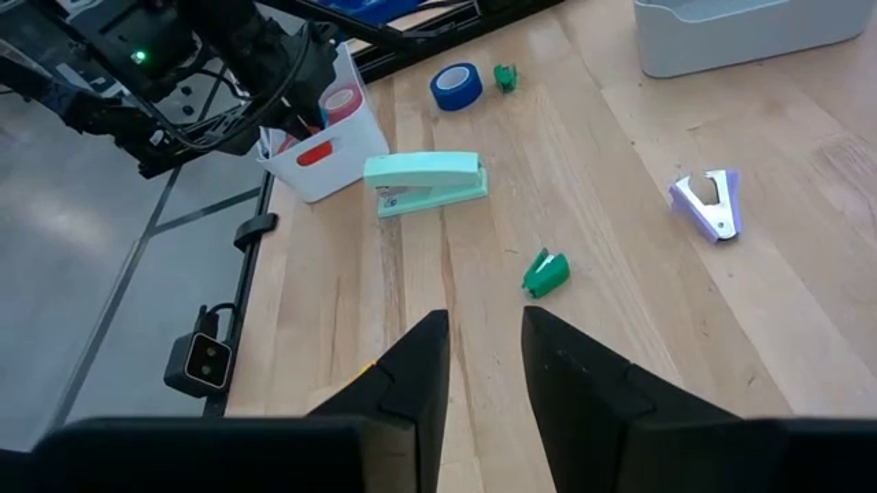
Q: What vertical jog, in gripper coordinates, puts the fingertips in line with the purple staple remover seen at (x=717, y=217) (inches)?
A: down by 1.4 in
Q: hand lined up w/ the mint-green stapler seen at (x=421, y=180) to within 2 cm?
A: no
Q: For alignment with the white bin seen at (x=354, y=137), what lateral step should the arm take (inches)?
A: left by 4.2 in
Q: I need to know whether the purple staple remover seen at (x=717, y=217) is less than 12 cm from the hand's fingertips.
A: no
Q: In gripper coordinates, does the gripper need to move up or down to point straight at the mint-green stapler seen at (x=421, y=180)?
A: down
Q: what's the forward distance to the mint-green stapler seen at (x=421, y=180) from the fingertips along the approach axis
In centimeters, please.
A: about 32.6 cm
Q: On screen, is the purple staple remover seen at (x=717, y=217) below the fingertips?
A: no
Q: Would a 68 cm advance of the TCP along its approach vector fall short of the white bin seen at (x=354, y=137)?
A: no
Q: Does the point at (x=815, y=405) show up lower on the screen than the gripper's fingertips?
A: yes
